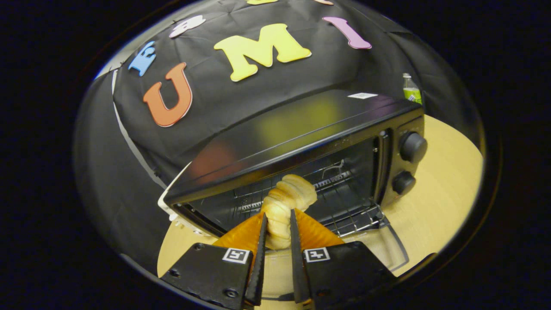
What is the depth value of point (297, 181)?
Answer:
6.4 in.
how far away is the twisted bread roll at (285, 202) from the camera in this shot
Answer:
5.6 in.
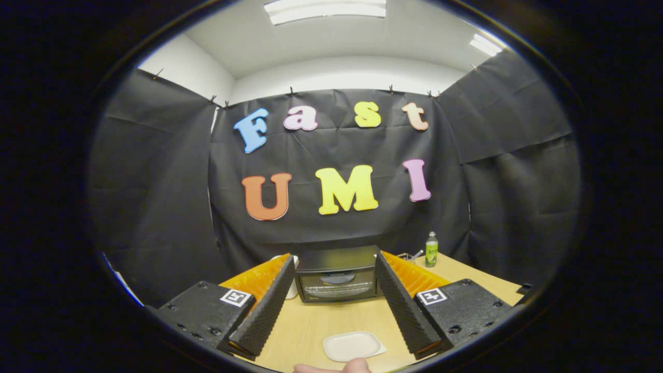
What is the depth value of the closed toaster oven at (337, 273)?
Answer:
18.3 in.
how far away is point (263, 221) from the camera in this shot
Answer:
34.5 in.
